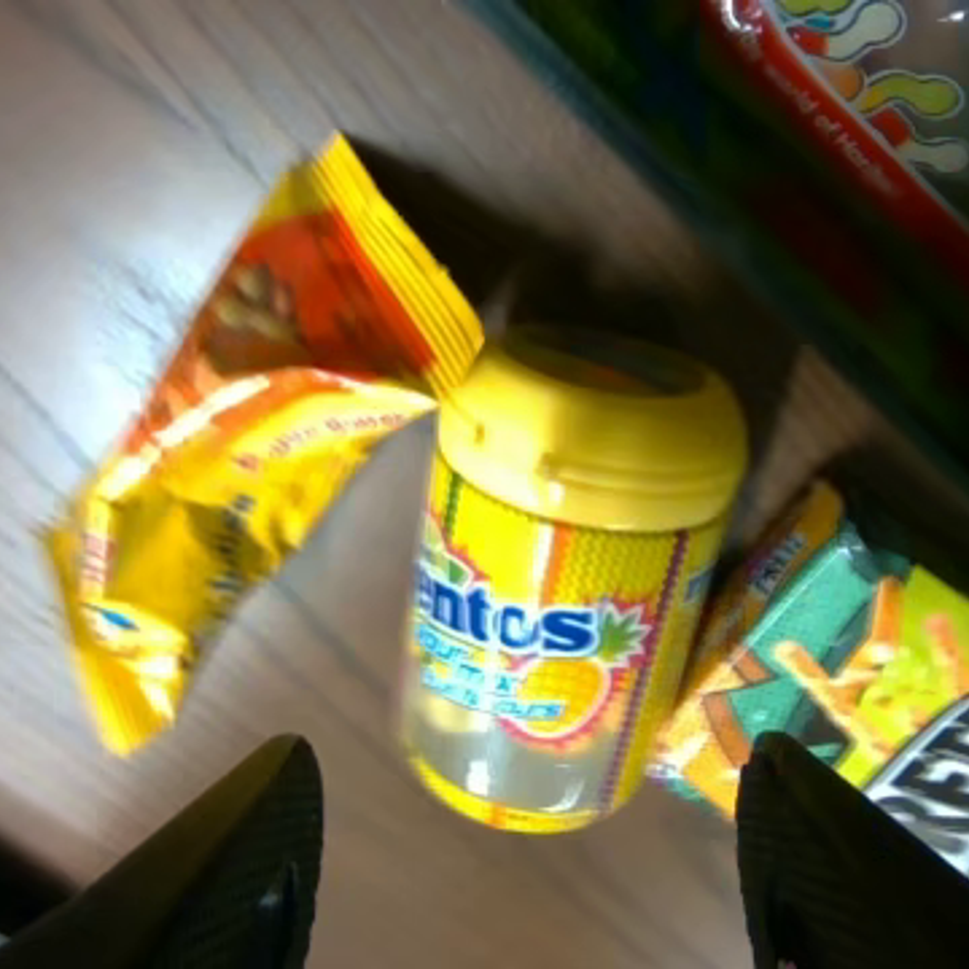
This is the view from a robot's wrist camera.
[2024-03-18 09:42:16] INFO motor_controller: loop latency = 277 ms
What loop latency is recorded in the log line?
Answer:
The recorded loop latency is 277 ms.
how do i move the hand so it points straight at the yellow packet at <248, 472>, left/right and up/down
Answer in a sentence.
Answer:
To face the yellow packet at <248, 472> head-on, the hand should translate 0.052m to the left and 0.003m up.
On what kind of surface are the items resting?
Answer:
A wood-grained surface.
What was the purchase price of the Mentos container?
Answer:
The photo cannot show its price.
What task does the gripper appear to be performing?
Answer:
Apparently reaching to grasp a Mentos container.
